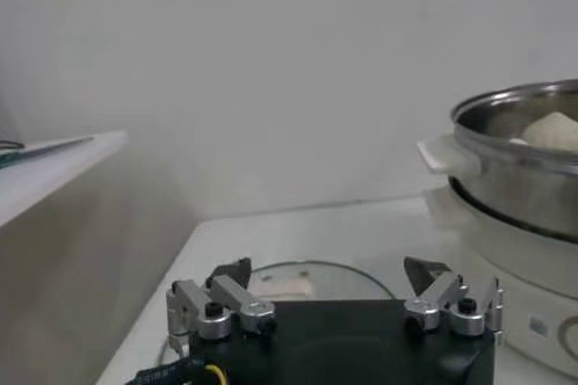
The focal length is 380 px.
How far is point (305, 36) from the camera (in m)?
0.640
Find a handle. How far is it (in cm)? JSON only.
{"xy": [450, 160], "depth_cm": 36.5}
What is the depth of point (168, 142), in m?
0.716
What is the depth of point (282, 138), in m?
0.707
